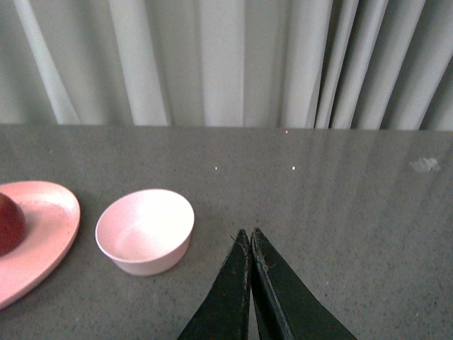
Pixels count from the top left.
the bowl near column 144, row 230 width (real) - 12.1 centimeters
the apple near column 11, row 214 depth (from camera) - 35.5 centimeters
